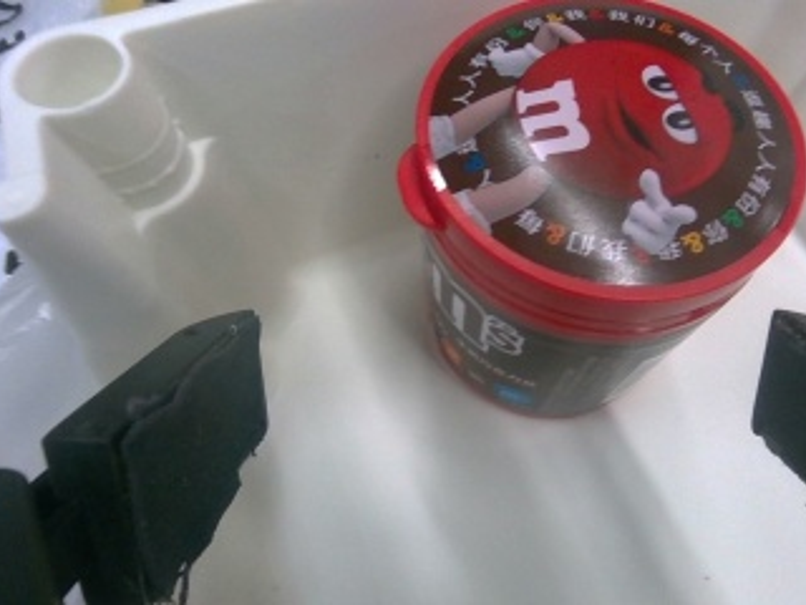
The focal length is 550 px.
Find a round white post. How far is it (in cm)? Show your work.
Pixel: (86, 94)
Opposite edges: (74, 149), (147, 76)
Size in pixels = √((147 − 74)² + (149 − 76)²) = 103 px
Physical size ≈ 1.6 cm
Depth = focal length × physical size ÷ size in pixels = 550 × 1.6 ÷ 103 = 8.5 cm
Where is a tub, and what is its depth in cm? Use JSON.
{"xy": [610, 190], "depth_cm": 8.1}
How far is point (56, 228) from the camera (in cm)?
7.6
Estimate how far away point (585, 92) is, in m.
0.09
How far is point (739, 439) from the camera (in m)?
0.14
